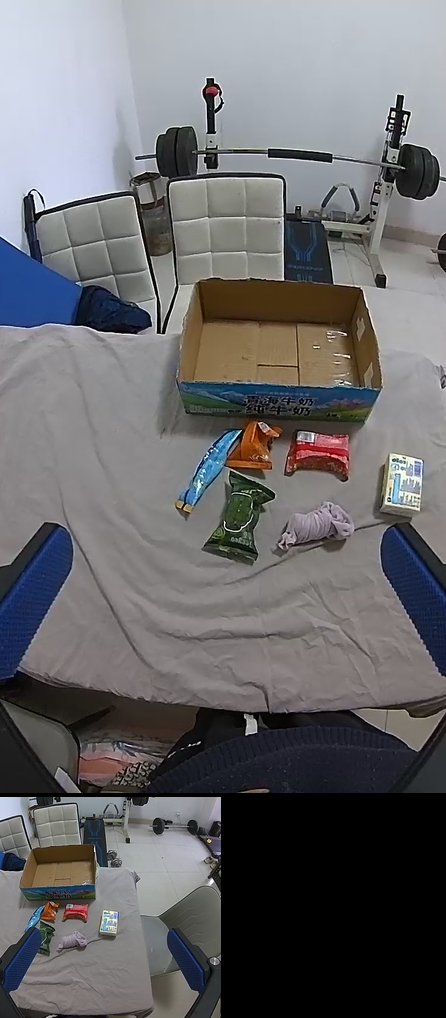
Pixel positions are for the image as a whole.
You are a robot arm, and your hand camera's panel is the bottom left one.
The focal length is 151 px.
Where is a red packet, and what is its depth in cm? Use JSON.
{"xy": [76, 911], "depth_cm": 62.1}
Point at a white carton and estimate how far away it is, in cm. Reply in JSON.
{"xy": [109, 923], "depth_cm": 57.7}
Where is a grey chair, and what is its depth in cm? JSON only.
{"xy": [191, 929], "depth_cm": 69.2}
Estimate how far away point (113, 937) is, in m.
0.583
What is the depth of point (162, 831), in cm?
220.1
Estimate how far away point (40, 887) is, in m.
0.580
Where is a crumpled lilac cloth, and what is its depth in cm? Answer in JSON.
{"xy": [73, 940], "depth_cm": 53.1}
